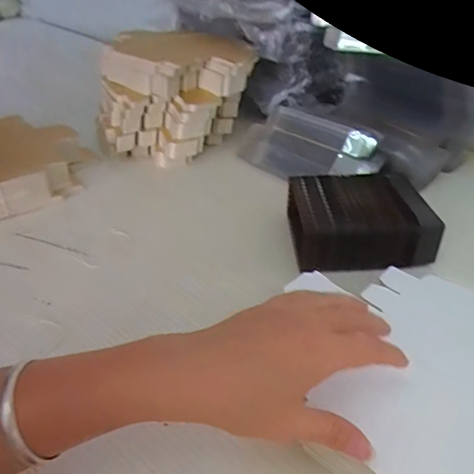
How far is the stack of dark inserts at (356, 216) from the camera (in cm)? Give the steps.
Opposite edges: (290, 230), (444, 223)
Physical span ≈ 16.2 cm
Span in pixels = √((444 − 290)² + (230 − 223)²) = 154 px
Focal length ≈ 450 px
Depth = focal length × physical span / span in pixels = 450 × 16.2 / 154 = 47.3 cm
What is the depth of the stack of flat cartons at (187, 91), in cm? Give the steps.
Opposite edges: (101, 60), (257, 60)
Physical span ≈ 23.6 cm
Span in pixels = 257 − 101 = 156 px
Depth = focal length × physical span / span in pixels = 450 × 23.6 / 156 = 68.1 cm
